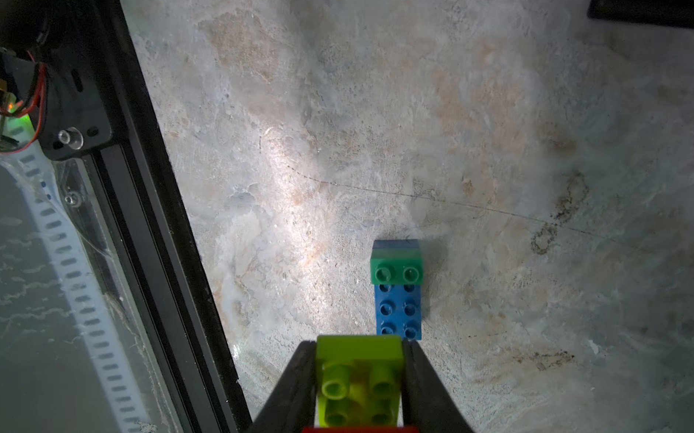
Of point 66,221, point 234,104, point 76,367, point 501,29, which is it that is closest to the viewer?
point 501,29

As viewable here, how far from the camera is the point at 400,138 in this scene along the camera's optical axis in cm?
16.5

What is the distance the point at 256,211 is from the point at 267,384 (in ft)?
0.485

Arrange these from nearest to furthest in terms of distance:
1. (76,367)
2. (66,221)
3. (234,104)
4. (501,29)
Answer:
(501,29), (234,104), (66,221), (76,367)

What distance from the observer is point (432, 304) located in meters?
0.187

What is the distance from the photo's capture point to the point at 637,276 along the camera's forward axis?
0.531 ft

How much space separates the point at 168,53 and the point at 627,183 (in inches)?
12.36

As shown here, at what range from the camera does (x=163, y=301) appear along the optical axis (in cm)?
22.0

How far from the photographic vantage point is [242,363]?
0.736 feet

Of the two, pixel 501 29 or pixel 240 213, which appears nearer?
pixel 501 29

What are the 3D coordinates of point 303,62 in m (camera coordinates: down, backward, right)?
(-0.095, -0.163, -0.028)

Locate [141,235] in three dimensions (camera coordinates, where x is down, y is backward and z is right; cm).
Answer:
(1.5, -21.0, -17.1)

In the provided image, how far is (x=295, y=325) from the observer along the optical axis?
0.683 ft

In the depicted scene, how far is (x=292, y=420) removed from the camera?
0.211 ft

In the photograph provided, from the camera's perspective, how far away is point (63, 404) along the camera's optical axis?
0.855 feet

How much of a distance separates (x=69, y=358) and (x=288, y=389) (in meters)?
0.318

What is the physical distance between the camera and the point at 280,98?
0.170 m

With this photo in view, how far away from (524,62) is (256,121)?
0.573 ft

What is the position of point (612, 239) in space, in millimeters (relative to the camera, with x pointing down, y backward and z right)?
(14, -160, 175)

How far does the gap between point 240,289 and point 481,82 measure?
22.5 centimetres

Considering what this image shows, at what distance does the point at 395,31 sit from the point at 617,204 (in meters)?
0.175

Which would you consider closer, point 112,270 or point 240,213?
point 240,213

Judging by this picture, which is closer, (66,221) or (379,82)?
(379,82)
